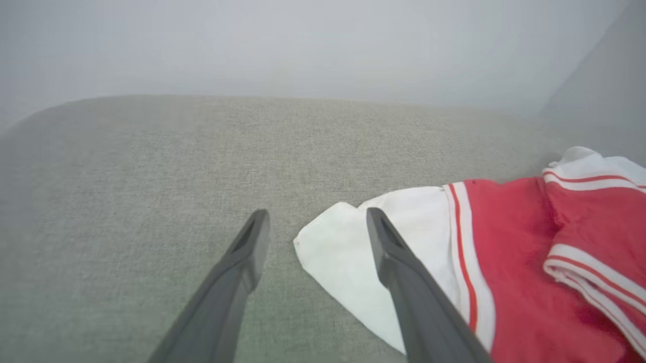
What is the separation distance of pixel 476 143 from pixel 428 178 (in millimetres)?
106

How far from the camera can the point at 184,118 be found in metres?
0.268

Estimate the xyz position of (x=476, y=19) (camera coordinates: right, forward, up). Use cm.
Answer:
(28.5, 44.9, 28.2)

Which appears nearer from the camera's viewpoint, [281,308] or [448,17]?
[281,308]

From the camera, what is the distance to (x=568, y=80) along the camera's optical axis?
1.924 ft

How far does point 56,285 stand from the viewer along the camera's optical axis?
151 mm

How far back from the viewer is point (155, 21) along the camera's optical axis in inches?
15.02

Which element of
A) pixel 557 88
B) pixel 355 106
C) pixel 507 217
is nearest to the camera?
pixel 507 217

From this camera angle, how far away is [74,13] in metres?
0.356

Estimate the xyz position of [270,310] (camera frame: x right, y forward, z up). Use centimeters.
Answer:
(-3.1, 15.3, -8.4)

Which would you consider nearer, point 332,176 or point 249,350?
point 249,350

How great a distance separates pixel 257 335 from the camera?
0.144 metres

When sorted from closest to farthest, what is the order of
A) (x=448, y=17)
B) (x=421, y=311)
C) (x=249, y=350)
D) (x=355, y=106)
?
(x=421, y=311), (x=249, y=350), (x=355, y=106), (x=448, y=17)

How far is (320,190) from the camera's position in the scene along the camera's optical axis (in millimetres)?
215

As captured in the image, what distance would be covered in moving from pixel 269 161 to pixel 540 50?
0.637 m

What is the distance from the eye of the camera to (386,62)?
1.595ft

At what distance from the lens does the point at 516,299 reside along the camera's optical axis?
0.502 feet

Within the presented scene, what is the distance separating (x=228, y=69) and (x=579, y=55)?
29.91 inches

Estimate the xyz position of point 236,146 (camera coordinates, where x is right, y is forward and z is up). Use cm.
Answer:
(-8.2, 24.5, 2.6)

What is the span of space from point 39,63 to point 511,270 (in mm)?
697

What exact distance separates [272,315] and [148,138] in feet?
0.671

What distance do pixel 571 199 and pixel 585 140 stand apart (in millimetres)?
244
